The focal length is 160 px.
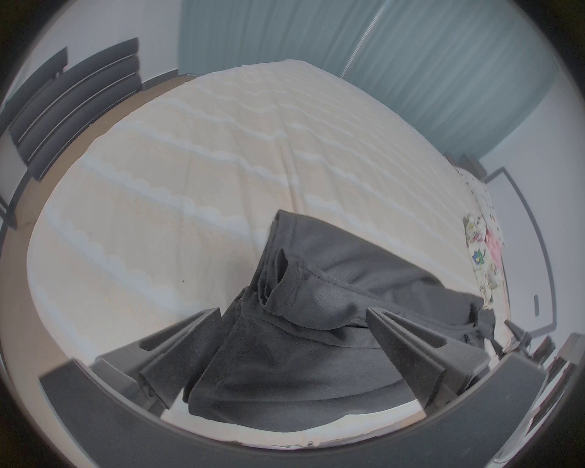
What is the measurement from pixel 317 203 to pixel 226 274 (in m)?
0.117

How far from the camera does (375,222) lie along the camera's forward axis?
19.9cm

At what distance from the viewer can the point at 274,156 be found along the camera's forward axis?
0.621 feet

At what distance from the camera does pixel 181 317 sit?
9.0cm

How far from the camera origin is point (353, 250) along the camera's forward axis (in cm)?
15.3

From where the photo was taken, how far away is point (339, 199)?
0.191 metres

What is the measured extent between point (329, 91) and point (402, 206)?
0.504 m

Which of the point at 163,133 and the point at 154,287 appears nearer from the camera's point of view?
the point at 154,287

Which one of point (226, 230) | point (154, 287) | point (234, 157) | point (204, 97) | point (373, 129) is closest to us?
point (154, 287)

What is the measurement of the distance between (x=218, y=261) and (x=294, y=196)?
0.100 metres

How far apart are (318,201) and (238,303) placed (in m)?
0.132

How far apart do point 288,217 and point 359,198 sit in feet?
0.387

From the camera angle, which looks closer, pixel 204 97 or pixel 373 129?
pixel 204 97

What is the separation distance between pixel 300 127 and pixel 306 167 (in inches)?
4.05

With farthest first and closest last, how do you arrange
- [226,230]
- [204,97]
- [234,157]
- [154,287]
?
[204,97], [234,157], [226,230], [154,287]

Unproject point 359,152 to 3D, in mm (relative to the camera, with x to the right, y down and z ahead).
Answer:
(130, -156, 268)

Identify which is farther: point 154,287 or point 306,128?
point 306,128

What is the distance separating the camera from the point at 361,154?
0.875ft

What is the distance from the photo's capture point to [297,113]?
0.262 m

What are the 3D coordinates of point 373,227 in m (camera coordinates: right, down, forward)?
(0.107, -0.009, 0.193)

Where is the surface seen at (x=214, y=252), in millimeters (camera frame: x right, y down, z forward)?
(-62, 14, 119)

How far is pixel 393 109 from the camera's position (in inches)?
39.57

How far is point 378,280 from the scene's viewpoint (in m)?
0.150
